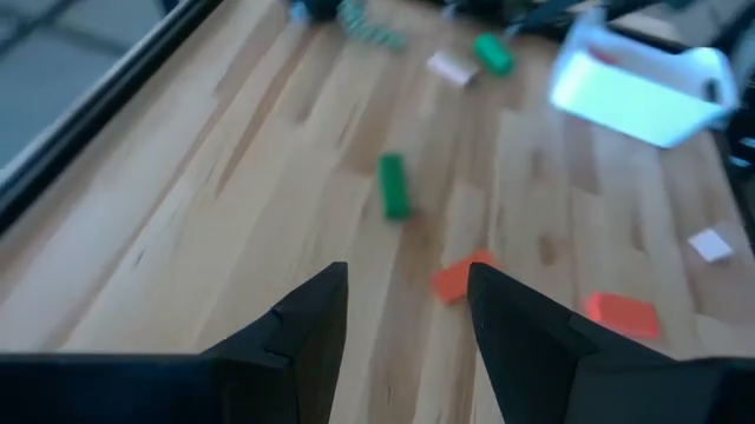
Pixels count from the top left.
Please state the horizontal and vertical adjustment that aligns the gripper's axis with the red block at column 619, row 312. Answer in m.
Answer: 0.22 right and 0.15 down
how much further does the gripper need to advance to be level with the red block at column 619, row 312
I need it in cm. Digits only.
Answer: 21
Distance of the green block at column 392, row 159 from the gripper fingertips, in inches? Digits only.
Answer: 12
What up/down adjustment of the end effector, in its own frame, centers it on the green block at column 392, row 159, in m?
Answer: 0.03 down
